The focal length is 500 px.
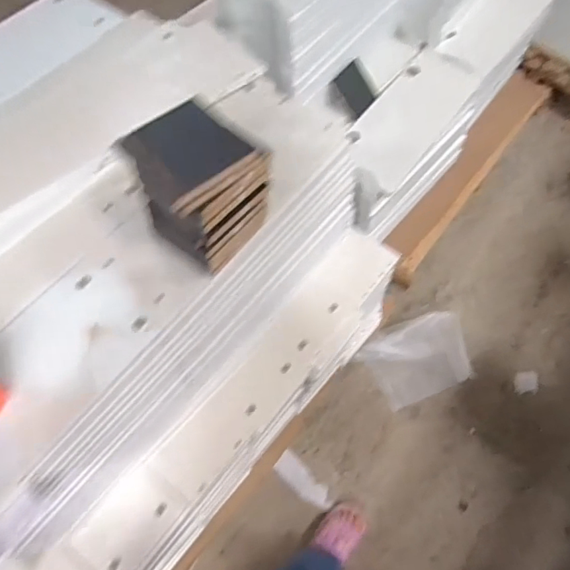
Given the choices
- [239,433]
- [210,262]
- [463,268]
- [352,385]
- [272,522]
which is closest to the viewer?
[210,262]

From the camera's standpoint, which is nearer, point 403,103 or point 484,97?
point 403,103

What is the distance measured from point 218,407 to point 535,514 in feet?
2.876

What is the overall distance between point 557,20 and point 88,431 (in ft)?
6.672

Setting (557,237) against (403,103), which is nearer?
(403,103)

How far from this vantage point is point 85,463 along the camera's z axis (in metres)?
0.668

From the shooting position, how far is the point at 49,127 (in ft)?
3.030

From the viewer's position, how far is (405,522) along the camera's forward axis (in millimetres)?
1182

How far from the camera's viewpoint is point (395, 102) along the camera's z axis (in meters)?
1.378

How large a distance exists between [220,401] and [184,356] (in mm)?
188

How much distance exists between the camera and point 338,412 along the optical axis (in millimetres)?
1273

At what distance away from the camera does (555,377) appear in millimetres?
1341

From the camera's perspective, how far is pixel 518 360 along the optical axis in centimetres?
138.1

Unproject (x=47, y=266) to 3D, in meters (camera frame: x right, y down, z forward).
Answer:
(-0.350, -0.024, 0.765)

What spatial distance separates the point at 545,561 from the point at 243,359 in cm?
90.9

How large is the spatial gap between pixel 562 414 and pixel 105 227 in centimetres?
124.8

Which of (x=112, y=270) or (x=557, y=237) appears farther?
(x=557, y=237)

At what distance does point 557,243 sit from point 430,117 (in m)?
0.638

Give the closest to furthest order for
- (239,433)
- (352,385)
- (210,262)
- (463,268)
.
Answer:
(210,262) → (239,433) → (352,385) → (463,268)

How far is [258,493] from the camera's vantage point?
1.181 m

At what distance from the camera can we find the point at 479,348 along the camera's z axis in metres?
1.505

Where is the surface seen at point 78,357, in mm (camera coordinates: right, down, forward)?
(-266, 95, 654)

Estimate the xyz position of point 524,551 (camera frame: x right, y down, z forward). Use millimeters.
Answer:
(588, 655, 1143)
